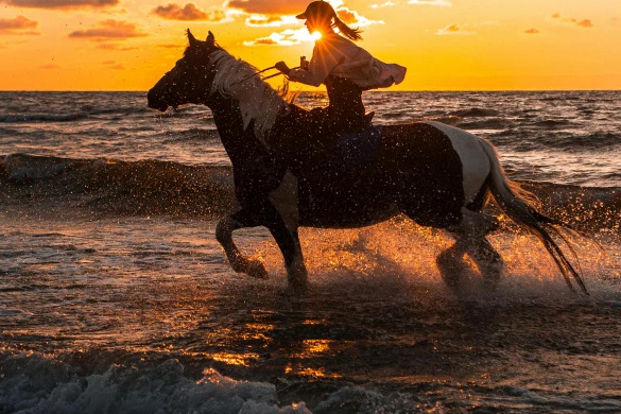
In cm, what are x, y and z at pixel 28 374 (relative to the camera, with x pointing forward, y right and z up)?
(510, -191, -113)

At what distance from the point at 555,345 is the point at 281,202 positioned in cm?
254

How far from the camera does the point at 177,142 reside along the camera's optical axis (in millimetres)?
26629

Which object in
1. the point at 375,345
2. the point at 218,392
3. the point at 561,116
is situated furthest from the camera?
the point at 561,116

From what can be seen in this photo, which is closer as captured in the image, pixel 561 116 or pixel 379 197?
pixel 379 197

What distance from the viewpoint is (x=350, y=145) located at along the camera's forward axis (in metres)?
6.44

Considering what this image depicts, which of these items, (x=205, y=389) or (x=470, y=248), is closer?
(x=205, y=389)

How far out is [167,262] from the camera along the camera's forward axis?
888 centimetres

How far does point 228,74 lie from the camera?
6556 millimetres

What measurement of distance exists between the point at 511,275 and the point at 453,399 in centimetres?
324

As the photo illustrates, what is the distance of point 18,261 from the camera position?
8.84 metres

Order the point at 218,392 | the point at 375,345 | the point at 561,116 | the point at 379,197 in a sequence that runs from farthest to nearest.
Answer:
1. the point at 561,116
2. the point at 379,197
3. the point at 375,345
4. the point at 218,392

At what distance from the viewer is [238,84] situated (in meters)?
6.52

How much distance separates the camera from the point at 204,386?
182 inches

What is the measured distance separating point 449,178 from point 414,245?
2.50m

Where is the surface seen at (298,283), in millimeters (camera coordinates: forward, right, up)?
(6920, -107, -703)

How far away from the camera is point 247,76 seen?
256 inches

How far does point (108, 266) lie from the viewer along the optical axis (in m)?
8.58

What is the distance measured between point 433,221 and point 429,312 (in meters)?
0.79

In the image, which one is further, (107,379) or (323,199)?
(323,199)

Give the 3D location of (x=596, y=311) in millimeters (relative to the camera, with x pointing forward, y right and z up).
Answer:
(6513, 2446, -894)

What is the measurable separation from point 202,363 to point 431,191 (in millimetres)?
2562

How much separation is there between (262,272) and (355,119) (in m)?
1.62
